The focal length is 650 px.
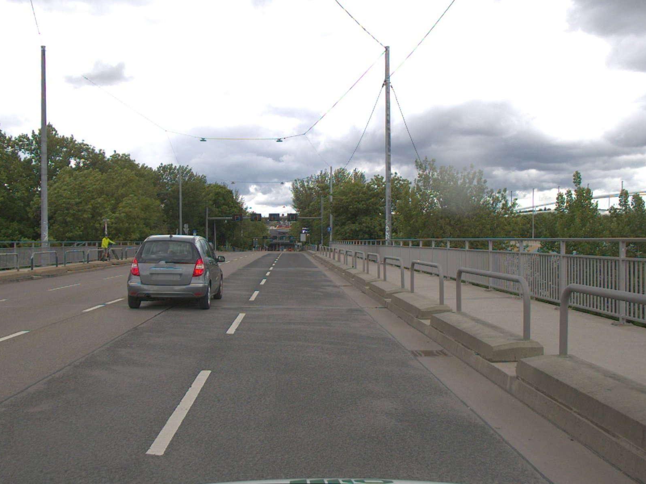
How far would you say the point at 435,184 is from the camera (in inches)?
1402

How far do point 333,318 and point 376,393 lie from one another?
6403mm

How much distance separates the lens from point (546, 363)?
6.18m

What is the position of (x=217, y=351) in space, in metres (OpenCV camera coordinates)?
(-1.43, 1.41, 8.78)

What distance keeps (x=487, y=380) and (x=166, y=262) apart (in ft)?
25.5

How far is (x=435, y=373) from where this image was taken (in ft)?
24.8

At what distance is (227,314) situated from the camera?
1319cm

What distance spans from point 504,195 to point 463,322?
1226 inches

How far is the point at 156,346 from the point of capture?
9156mm

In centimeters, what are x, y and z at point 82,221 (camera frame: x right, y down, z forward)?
(-2275, -188, 6120)

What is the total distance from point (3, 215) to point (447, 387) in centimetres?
7352

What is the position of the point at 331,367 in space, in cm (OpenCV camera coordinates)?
(10, 142, 777)

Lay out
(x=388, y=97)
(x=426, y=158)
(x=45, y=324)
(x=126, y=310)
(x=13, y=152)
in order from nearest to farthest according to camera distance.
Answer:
(x=45, y=324) → (x=126, y=310) → (x=426, y=158) → (x=388, y=97) → (x=13, y=152)

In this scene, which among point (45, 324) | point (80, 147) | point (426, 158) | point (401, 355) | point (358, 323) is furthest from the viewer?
point (80, 147)

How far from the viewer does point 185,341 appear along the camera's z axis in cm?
952

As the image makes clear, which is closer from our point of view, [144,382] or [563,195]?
[144,382]

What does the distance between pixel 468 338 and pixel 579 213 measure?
107 ft

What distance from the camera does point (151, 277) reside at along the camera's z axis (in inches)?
514

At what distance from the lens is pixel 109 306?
47.3ft

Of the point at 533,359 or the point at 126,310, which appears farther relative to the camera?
the point at 126,310

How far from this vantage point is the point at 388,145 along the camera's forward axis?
37884mm

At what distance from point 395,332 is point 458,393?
425 centimetres

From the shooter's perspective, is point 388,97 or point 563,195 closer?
point 388,97
